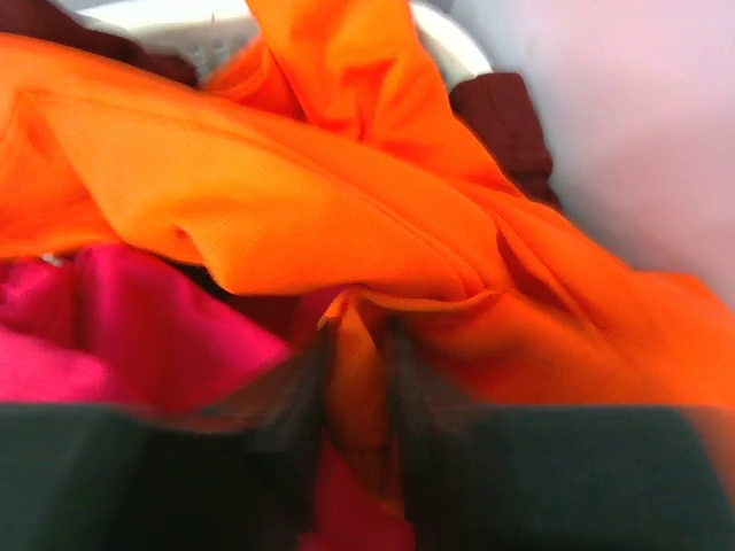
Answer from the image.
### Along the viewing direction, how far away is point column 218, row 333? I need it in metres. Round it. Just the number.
0.16

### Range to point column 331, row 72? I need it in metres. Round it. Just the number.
0.20

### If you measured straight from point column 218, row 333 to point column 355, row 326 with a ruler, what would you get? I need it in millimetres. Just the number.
72

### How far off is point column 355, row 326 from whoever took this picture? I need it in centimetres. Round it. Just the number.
11

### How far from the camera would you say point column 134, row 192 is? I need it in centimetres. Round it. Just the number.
11

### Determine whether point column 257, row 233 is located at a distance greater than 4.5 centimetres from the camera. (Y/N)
Y

